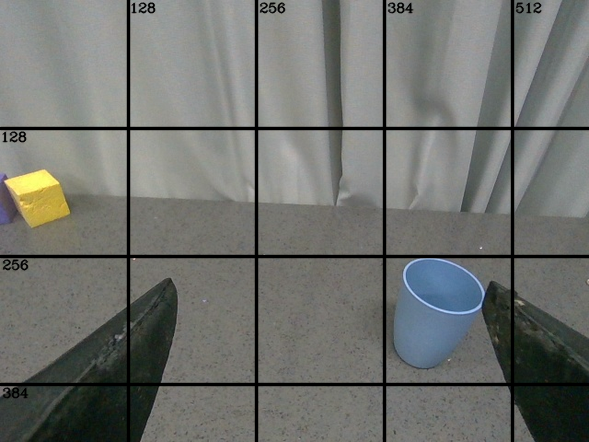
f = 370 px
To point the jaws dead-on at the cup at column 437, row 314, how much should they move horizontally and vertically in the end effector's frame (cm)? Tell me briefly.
12 cm right and 17 cm down in the gripper frame.
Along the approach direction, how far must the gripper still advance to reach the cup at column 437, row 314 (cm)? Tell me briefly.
Still 17 cm.
